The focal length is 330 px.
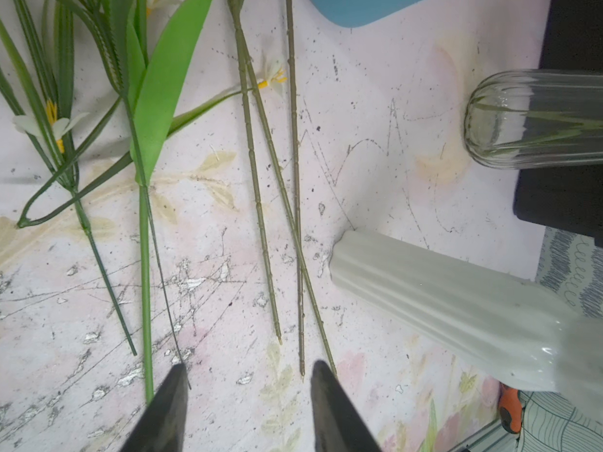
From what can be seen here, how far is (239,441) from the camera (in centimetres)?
28.5

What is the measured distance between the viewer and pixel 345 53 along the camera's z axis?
270 millimetres

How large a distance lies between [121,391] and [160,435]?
17.8cm

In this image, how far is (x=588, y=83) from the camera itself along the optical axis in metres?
0.336

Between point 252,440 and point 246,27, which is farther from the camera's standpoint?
point 252,440

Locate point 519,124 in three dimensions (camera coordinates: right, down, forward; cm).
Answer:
(22.0, -10.0, 37.0)

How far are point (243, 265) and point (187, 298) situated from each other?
47 millimetres

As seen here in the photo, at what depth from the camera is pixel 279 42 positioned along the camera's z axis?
0.229m

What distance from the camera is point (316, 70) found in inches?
10.04

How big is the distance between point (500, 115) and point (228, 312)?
34.0cm

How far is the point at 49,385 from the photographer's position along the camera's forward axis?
17.9cm

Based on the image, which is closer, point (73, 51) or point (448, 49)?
point (73, 51)

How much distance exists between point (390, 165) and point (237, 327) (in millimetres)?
205

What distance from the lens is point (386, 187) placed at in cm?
34.1

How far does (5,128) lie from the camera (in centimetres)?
13.9

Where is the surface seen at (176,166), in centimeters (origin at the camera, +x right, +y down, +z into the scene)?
(-8.2, -3.6, 20.0)

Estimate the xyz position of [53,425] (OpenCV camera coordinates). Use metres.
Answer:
(-0.150, 0.113, 0.186)

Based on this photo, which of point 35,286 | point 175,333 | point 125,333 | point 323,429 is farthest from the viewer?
point 175,333

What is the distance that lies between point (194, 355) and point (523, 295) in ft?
0.691

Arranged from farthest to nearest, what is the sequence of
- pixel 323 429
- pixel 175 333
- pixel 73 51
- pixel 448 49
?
pixel 448 49
pixel 175 333
pixel 73 51
pixel 323 429

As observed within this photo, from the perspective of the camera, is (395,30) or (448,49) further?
(448,49)

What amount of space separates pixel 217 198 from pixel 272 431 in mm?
210

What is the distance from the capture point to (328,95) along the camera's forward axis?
26.8 centimetres
